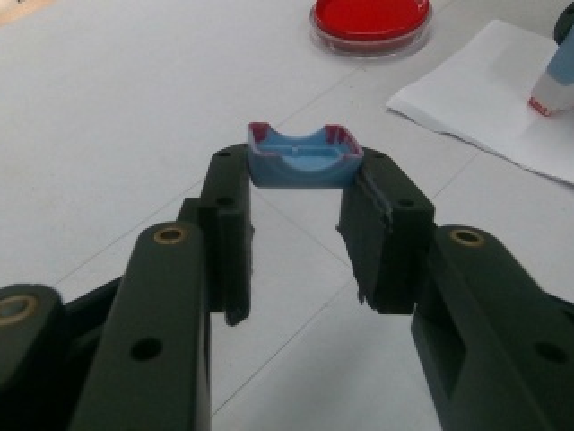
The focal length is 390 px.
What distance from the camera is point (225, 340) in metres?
0.15

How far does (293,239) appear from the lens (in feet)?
0.57

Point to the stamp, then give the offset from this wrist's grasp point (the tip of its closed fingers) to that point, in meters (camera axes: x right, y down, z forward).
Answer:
(573,60), offset (0.129, -0.066, 0.073)

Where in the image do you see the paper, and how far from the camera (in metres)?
[521, 135], 0.198 metres

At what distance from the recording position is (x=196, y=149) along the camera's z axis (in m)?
0.22

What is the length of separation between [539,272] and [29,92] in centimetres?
32.2

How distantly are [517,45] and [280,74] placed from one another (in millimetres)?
146

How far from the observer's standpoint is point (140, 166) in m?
0.21

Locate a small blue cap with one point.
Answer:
(304, 157)

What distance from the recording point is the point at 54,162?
0.22m

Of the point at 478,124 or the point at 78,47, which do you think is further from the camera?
the point at 78,47

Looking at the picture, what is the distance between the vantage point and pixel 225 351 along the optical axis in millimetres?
147

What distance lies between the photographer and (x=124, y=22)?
31.6 cm

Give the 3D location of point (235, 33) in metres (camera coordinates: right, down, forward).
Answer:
(-0.038, -0.135, 0.288)

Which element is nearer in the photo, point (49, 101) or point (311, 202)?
point (311, 202)

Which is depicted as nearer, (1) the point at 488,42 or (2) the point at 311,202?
(2) the point at 311,202

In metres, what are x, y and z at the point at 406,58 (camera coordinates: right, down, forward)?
(0.075, -0.099, 0.248)

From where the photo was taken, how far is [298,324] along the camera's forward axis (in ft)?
0.50

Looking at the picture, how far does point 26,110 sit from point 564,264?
0.31m

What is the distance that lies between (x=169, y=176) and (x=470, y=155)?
0.504 feet
